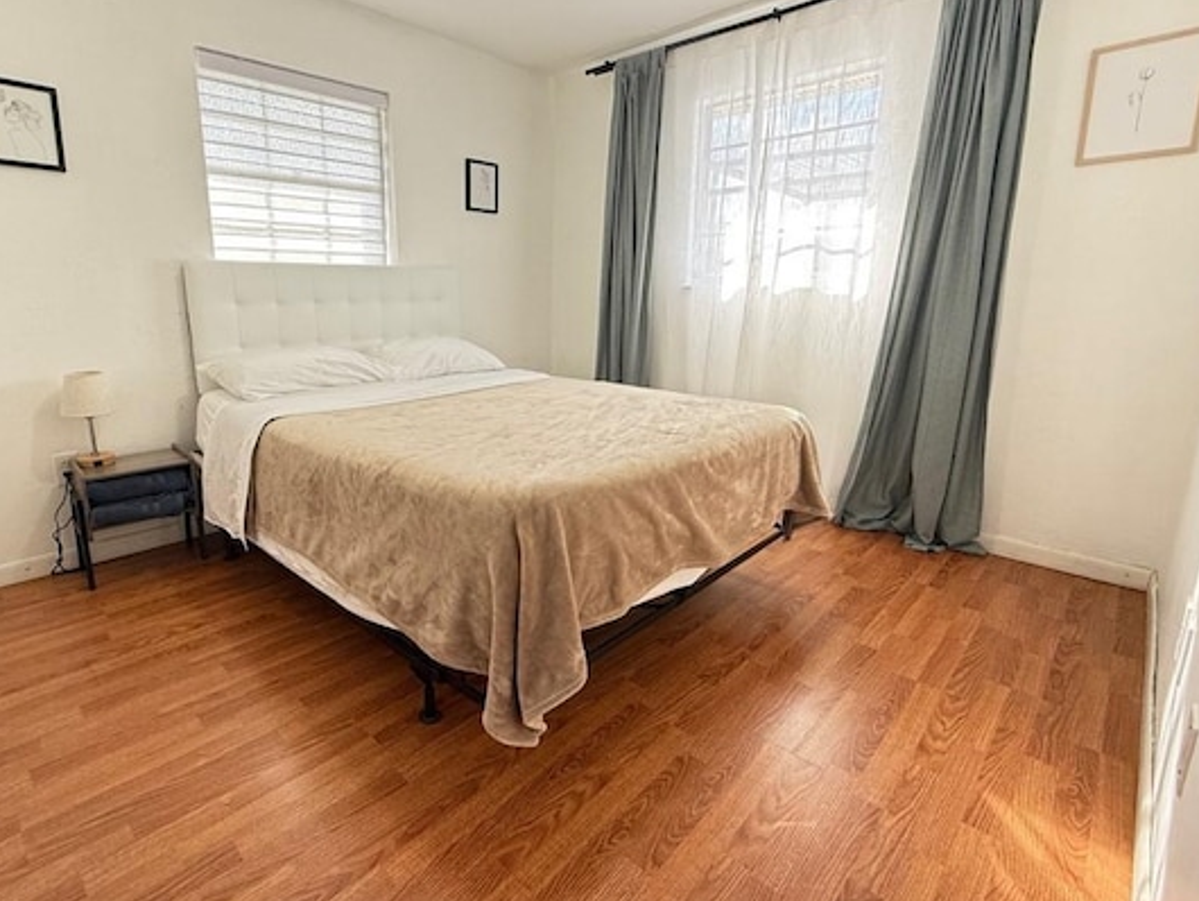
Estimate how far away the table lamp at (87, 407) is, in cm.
248.4
